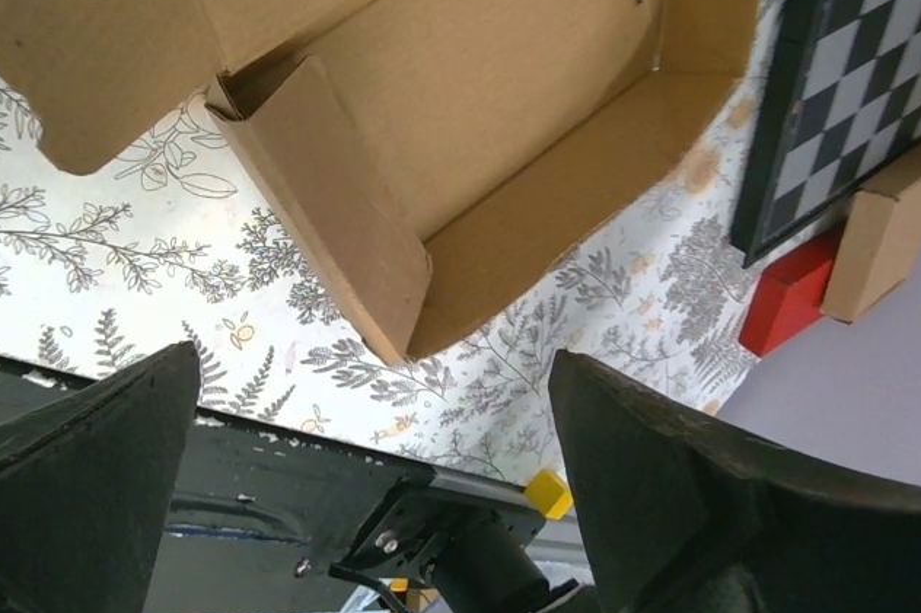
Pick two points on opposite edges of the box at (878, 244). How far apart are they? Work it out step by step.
Real span ≈ 14.8 cm
Edge pixels: (846, 321), (920, 145)
Apparent span = sqrt((920 - 846)^2 + (321 - 145)^2) = 191 px
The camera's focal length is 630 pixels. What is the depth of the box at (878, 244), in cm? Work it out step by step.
Depth = focal length * real span / apparent span = 630 * 14.8 / 191 = 48.8 cm
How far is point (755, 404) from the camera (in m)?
0.626
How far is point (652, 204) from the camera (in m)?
0.372
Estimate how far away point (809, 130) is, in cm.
38.5
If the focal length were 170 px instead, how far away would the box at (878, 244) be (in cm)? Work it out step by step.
Depth = focal length * real span / apparent span = 170 * 14.8 / 191 = 13.2 cm
